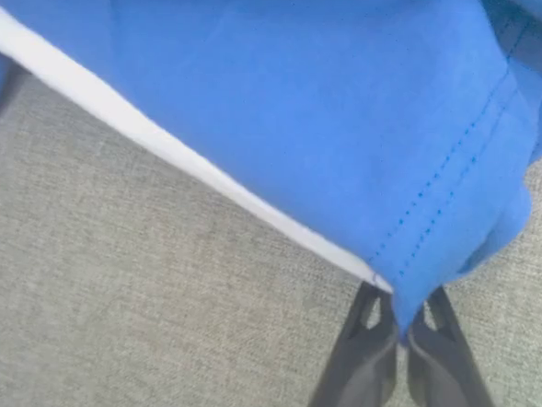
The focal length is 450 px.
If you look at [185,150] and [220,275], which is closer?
[185,150]

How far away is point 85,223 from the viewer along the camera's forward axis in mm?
163

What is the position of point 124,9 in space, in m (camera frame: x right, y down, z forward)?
(-0.038, -0.052, 0.137)

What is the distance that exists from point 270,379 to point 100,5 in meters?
0.112

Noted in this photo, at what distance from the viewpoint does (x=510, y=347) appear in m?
0.102

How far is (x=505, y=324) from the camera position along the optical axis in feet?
0.342

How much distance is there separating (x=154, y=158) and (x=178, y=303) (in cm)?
4.7

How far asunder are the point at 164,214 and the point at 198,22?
0.057 metres

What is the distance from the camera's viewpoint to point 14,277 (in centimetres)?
17.0

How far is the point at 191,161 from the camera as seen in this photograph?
11.8 cm

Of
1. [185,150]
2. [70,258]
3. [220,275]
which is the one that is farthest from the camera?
[70,258]

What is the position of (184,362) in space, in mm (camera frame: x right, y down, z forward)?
(-24, 46, 138)

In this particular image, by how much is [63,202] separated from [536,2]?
0.153 meters

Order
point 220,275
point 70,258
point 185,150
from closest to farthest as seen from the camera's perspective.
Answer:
point 185,150, point 220,275, point 70,258

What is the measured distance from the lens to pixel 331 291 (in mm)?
124

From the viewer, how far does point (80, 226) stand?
16.4 centimetres

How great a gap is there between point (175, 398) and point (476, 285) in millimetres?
91

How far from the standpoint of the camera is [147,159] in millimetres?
159

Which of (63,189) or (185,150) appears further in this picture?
(63,189)

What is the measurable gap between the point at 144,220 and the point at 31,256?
43 millimetres

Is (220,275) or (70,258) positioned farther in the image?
(70,258)

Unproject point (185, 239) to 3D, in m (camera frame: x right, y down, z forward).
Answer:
(-0.025, 0.011, 0.147)

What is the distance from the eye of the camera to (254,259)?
13.6 centimetres
